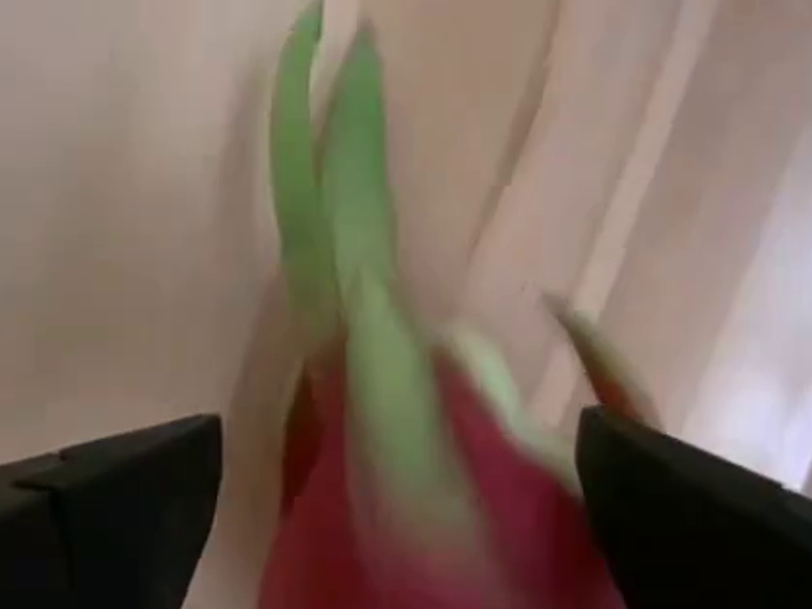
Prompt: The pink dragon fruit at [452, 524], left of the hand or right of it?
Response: Looks like right.

